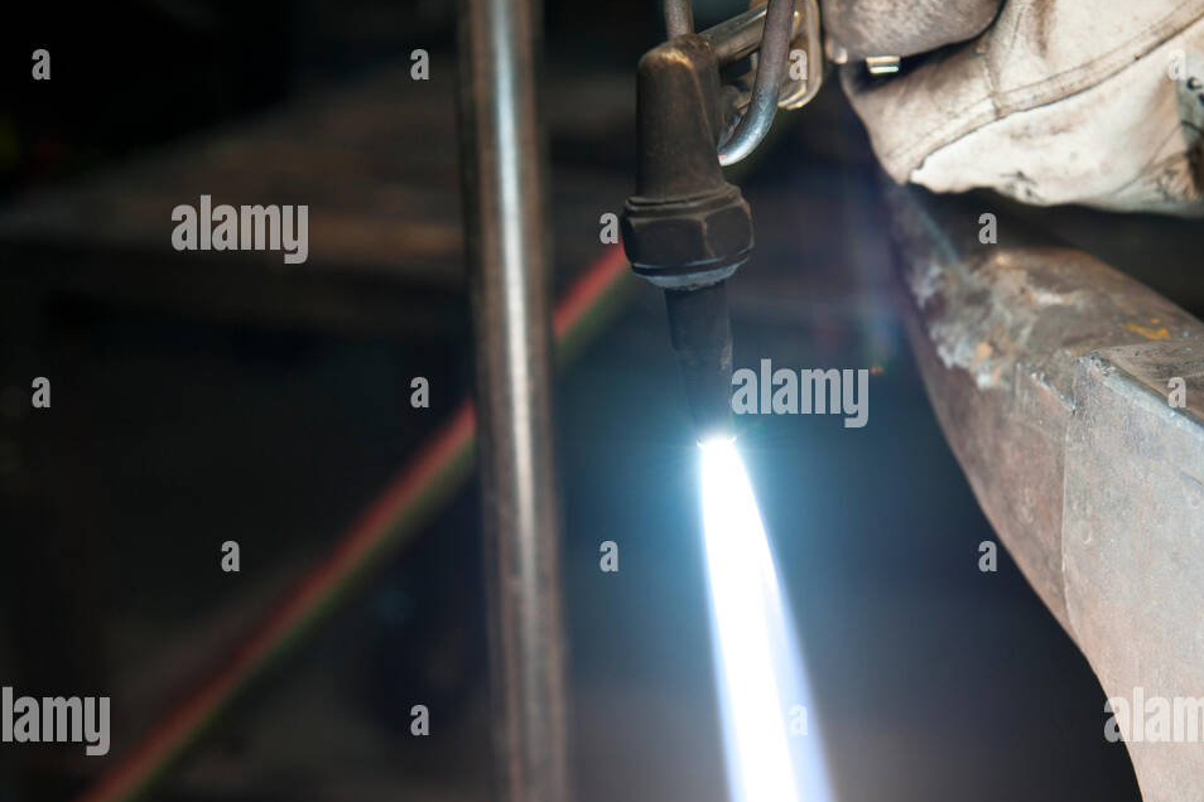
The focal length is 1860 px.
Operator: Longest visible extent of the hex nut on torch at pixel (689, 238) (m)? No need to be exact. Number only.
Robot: 0.03
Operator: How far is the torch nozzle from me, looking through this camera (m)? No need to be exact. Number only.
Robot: 0.51
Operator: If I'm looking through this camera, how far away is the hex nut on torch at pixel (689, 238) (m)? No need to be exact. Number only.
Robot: 0.47
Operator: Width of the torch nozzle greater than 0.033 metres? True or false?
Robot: false
